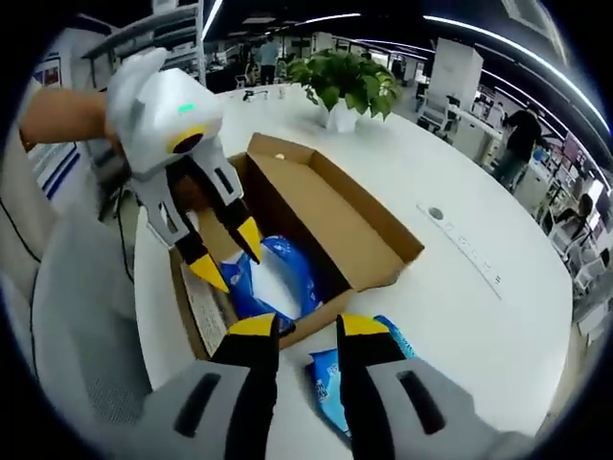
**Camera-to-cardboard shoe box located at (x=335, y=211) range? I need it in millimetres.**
306 millimetres

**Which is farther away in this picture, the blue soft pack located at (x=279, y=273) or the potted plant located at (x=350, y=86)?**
the potted plant

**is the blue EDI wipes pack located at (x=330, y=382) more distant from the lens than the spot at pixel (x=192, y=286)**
no

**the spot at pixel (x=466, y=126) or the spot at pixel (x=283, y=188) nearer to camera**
the spot at pixel (x=283, y=188)

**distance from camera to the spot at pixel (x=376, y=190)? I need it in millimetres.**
421 millimetres

